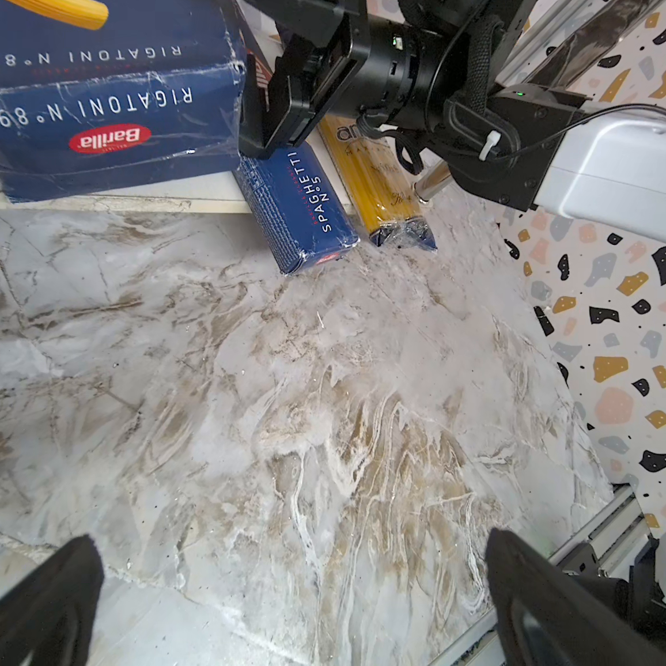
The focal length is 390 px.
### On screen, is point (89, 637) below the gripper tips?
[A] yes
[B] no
A

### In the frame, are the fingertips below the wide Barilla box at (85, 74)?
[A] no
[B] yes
B

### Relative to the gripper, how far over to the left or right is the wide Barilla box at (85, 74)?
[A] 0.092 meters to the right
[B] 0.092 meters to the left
B

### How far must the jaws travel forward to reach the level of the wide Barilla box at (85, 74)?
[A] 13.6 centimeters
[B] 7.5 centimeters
A

